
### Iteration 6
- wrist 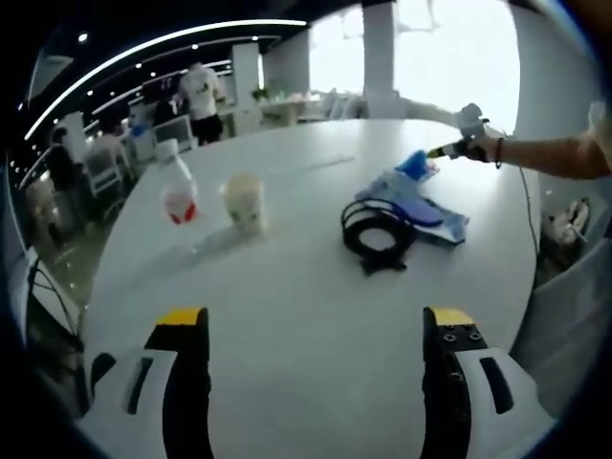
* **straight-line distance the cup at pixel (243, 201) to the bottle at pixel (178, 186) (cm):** 10
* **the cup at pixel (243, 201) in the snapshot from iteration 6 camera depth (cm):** 27

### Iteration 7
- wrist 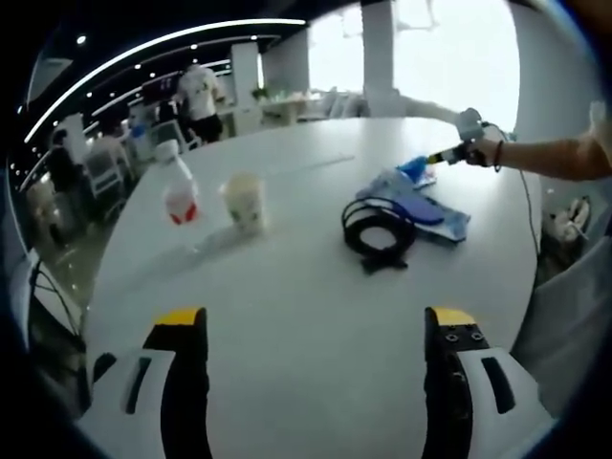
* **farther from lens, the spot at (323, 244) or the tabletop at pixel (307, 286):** spot at (323, 244)
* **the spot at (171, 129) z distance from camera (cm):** 155
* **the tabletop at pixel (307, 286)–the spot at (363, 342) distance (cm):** 10
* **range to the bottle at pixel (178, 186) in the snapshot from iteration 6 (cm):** 22

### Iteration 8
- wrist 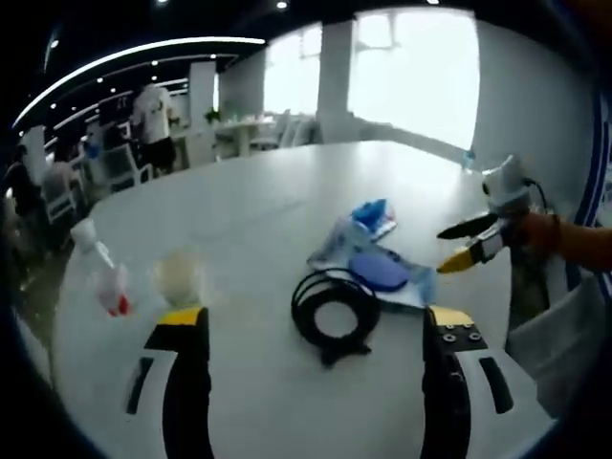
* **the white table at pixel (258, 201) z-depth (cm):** 53

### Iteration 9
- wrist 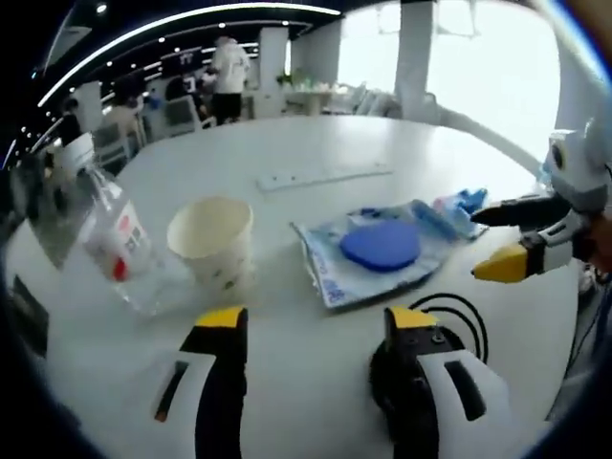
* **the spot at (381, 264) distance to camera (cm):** 20
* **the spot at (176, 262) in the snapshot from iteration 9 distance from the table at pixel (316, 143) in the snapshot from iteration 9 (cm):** 44
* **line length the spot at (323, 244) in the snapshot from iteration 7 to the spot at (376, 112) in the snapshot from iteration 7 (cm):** 141
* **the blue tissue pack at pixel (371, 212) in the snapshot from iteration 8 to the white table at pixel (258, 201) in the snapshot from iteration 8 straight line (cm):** 29
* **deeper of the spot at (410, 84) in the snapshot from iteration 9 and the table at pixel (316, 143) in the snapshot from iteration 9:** spot at (410, 84) in the snapshot from iteration 9
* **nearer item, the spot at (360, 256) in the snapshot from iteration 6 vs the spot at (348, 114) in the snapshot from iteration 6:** spot at (360, 256) in the snapshot from iteration 6
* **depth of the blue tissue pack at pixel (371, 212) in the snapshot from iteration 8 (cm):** 44
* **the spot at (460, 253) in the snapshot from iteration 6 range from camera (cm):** 26
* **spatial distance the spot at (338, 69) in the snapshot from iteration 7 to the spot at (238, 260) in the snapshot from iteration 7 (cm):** 397
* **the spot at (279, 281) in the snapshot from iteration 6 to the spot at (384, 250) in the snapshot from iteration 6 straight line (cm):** 14
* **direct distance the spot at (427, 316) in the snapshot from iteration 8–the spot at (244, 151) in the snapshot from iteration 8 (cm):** 346
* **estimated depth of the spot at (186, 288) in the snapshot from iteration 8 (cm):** 20
